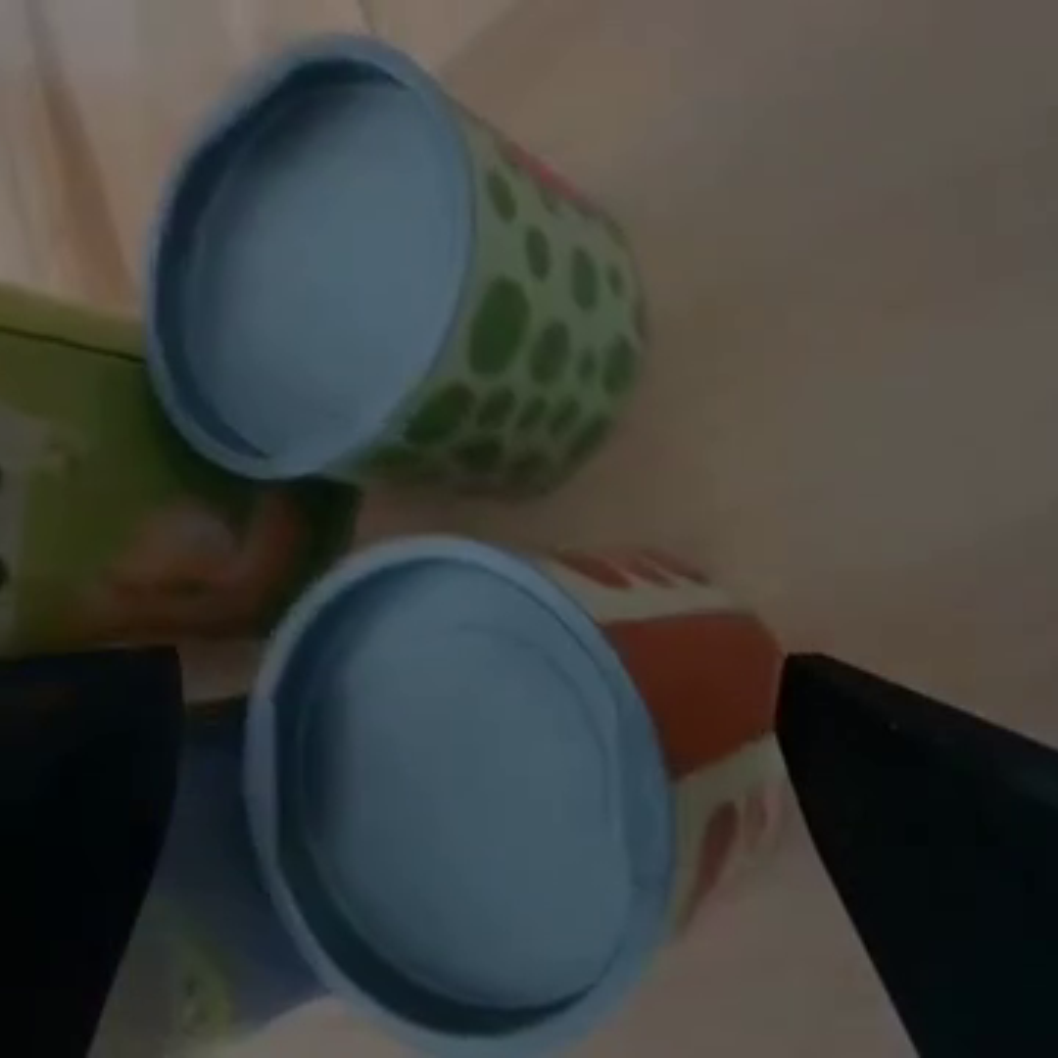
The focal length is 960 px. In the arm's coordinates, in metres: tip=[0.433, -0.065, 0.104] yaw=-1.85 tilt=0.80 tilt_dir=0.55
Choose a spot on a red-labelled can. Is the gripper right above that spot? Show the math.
Red-labelled can: pixel (456, 783)
Spot straight below the gripper: (554, 703)
Offset right in the picture ≈ -0.017 m
Offset up in the picture ≈ -0.011 m
Picture right, in the arm's axes = (cos(yaw), sin(yaw)) = (cos(-1.85), sin(-1.85)) = (-0.276, -0.961)
Picture up, in the arm's axes = (-sin(yaw), cos(yaw)) = (0.961, -0.276)
Move = offset right × picture right + offset up × picture up = -0.017 × (-0.276, -0.961) + (-0.011) × (0.961, -0.276) = (-0.006, 0.019) m
New position = tip + move = (0.433, -0.065) + (-0.006, 0.019) = (0.427, -0.046) m
Distance to move = √((-0.006)² + 0.019²) = 0.01992 m
Lined up (within 0.02 m)? 0.01992 < 0.02, so yes
